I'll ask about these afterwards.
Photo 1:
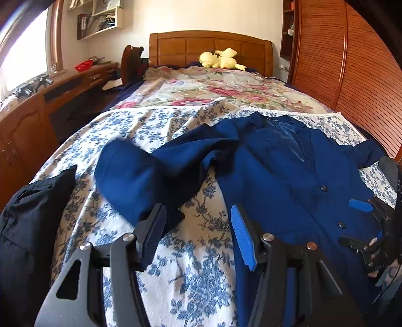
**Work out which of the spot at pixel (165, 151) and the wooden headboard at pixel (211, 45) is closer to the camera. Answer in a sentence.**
The spot at pixel (165, 151) is in front.

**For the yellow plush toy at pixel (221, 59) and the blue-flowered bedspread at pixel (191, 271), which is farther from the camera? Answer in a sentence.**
The yellow plush toy is further.

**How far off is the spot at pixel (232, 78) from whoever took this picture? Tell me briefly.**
Somewhere near 118.5cm.

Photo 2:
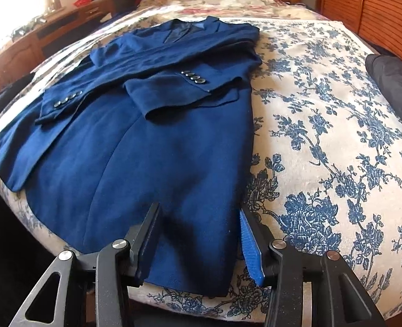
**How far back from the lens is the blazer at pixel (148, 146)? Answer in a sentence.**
It's about 16.6cm away.

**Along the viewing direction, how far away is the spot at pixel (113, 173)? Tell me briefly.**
Maybe 15.1cm.

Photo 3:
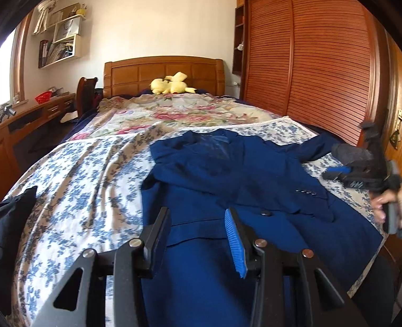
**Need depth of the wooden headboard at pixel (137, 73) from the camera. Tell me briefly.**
Roughly 153.1cm.

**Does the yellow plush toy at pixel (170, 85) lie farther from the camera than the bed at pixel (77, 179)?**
Yes

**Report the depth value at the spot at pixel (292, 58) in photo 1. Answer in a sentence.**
It's roughly 111.0cm from the lens.

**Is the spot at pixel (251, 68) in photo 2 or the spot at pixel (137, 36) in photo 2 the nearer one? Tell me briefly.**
The spot at pixel (251, 68) in photo 2.

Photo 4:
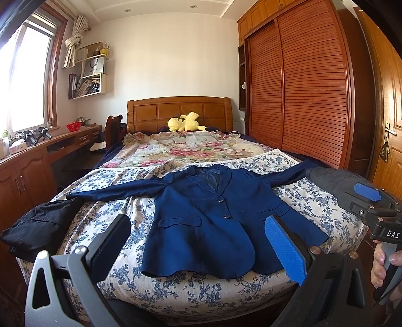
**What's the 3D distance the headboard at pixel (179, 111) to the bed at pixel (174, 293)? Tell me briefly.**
207.1cm or so.

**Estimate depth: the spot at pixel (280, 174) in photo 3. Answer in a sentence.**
I'd estimate 41.6cm.

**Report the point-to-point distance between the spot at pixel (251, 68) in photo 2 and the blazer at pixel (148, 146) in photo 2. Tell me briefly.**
Close to 20.0cm.

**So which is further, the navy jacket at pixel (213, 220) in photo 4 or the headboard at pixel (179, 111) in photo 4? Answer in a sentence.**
The farther one is the headboard.

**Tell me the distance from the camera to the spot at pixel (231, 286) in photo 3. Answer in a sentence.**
Its depth is about 14.9cm.

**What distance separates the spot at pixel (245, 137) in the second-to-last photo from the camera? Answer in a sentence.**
The camera is 61.6cm from the spot at pixel (245, 137) in the second-to-last photo.

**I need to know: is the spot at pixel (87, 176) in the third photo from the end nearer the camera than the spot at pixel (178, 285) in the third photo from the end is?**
No

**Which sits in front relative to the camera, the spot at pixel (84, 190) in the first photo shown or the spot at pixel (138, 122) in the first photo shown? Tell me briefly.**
The spot at pixel (84, 190) in the first photo shown.

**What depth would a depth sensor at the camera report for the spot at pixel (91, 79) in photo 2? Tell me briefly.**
Roughly 29.5cm from the viewpoint.

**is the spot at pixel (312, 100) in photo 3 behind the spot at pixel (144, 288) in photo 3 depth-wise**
Yes

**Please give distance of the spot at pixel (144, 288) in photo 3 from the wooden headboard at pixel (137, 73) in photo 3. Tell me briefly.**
Just about 193.3cm.

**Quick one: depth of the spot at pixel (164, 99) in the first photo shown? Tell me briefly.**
Roughly 68.4cm from the viewpoint.

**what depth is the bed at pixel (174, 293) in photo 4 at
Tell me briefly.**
Maybe 23.5cm.

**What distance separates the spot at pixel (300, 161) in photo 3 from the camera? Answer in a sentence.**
I'd estimate 49.3cm.

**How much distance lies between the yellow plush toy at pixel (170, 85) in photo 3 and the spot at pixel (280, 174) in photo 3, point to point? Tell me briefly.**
About 151.2cm, straight-line.

